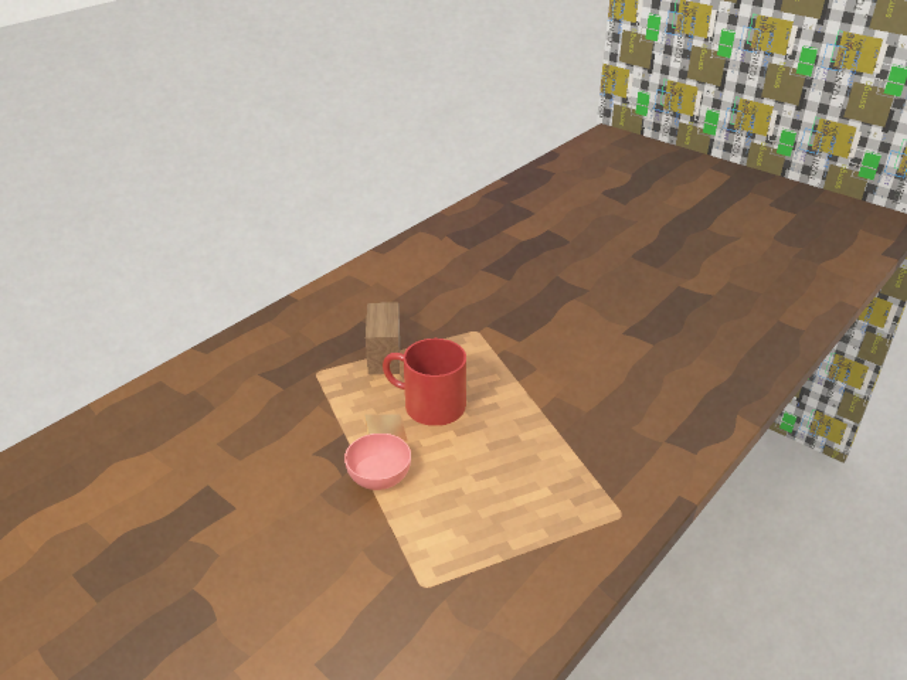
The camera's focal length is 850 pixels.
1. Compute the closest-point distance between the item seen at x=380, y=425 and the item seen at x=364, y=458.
roughly 1.2cm
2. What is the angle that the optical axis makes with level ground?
roughly 36 degrees
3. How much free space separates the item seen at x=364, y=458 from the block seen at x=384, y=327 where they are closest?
roughly 16.1cm
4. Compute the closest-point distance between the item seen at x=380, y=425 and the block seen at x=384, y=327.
roughly 9.0cm
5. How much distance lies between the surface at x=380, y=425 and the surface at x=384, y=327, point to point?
roughly 15.5cm
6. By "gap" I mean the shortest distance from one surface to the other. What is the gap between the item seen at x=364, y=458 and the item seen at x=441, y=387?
roughly 6.6cm
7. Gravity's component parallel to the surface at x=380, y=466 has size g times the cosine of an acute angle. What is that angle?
roughly 90 degrees
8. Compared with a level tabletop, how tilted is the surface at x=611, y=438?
roughly 0 degrees
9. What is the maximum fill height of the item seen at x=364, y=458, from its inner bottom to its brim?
roughly 2.8cm
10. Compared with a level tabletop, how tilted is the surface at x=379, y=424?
roughly 11 degrees
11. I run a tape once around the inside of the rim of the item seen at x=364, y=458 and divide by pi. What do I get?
roughly 8.0cm
